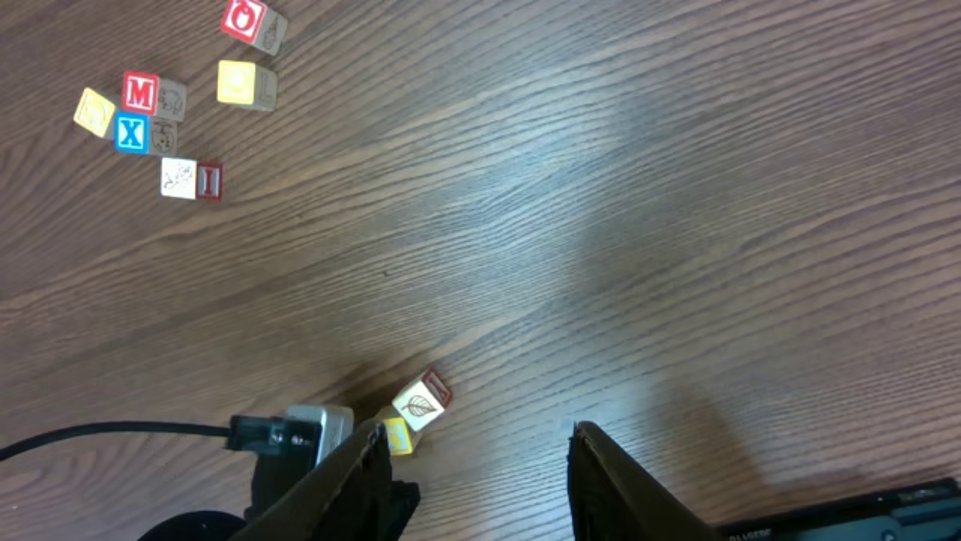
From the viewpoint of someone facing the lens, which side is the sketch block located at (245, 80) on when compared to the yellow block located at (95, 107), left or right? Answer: left
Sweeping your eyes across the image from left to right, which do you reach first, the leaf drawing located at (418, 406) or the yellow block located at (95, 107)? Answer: the yellow block
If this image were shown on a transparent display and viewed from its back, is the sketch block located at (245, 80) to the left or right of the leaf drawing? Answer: right
